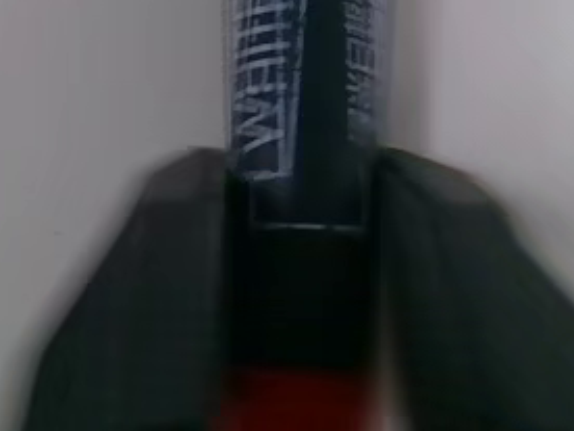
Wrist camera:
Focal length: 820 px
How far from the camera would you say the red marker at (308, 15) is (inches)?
3.4 inches
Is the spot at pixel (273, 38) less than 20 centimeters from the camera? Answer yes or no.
yes
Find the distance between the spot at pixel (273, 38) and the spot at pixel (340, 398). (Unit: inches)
1.5 inches
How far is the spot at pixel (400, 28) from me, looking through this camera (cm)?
9.9 centimeters
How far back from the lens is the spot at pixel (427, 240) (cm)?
7.5 centimeters
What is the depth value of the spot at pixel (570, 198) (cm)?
9.8 centimeters
